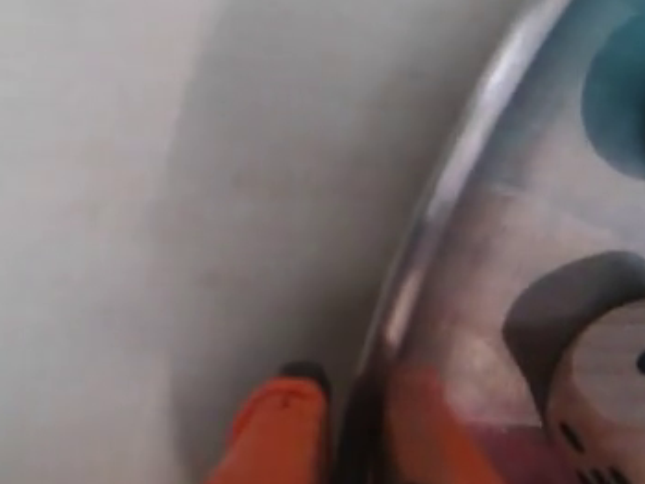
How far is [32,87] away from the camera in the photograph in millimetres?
119

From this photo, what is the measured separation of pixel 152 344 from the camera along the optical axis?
0.14m

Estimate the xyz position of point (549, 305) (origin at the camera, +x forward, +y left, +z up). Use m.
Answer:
(0.130, -0.033, -0.009)

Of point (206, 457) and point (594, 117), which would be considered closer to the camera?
point (594, 117)

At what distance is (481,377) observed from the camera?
5.09 inches

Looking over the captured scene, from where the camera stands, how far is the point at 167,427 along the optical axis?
0.469ft

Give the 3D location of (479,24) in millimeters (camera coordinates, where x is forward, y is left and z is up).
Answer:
(147, -26, 36)

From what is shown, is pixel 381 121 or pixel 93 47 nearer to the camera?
pixel 93 47

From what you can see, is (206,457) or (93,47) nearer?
(93,47)

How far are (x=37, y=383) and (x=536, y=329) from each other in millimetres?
71

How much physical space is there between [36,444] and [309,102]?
0.209 ft

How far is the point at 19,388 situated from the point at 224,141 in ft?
0.15

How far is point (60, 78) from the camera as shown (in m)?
0.12

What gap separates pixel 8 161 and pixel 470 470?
72 mm

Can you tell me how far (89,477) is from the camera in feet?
0.46

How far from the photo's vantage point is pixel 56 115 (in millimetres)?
122

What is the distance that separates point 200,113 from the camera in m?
0.13

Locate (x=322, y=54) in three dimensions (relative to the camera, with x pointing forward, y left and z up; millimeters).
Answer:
(137, 0, 29)

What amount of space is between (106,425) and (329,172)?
5.1 centimetres

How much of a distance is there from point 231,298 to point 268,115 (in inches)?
1.14

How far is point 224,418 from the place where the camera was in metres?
0.15
